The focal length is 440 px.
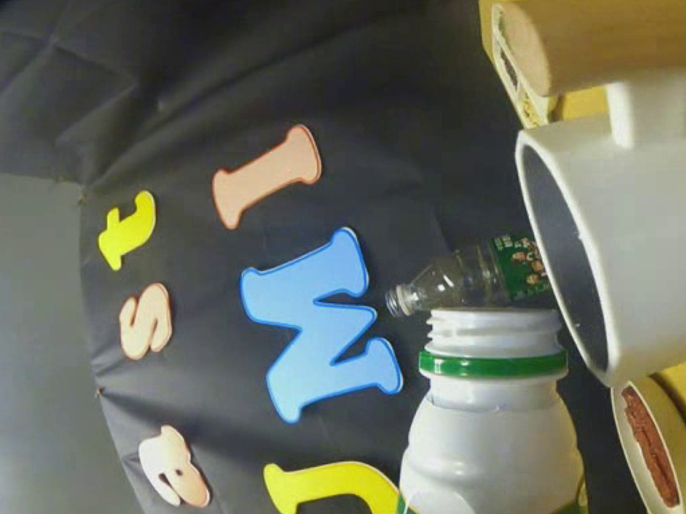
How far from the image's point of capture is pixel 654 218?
7.4cm

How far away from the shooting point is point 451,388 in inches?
3.64

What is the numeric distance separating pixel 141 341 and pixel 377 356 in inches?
24.41

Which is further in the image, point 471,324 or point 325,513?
point 325,513

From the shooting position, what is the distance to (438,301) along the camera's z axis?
1.199ft

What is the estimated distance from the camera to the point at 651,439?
0.29 m

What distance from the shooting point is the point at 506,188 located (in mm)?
735

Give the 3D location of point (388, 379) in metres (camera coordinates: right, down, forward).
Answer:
(0.075, 0.244, 0.744)

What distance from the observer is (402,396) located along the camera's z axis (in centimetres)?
72.8

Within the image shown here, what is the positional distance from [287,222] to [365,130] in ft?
0.83

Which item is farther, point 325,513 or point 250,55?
point 250,55

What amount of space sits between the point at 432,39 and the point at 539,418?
983 millimetres

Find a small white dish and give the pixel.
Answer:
(662, 458)

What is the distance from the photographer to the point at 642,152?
77 mm

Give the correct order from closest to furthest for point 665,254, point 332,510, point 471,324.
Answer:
point 665,254 → point 471,324 → point 332,510

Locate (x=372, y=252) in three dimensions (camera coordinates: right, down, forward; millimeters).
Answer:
(53, -8, 805)

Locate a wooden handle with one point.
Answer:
(679, 32)

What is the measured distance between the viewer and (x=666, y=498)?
26.7cm

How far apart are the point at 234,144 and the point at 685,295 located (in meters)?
1.02
